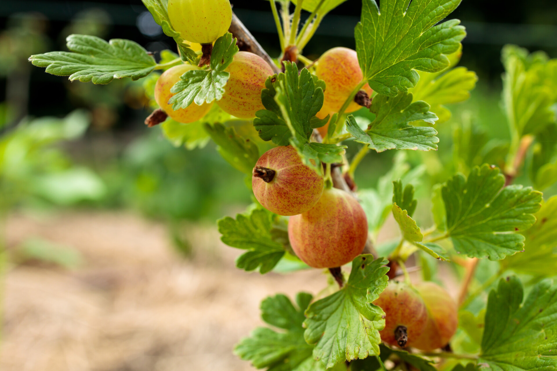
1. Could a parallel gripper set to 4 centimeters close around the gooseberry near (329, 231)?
yes
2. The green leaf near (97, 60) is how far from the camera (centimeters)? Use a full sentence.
By my estimate, the green leaf near (97, 60) is 12.2 centimeters from the camera.
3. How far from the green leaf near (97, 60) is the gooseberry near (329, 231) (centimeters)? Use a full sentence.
The distance separating the gooseberry near (329, 231) and the green leaf near (97, 60) is roughly 6.5 centimeters.
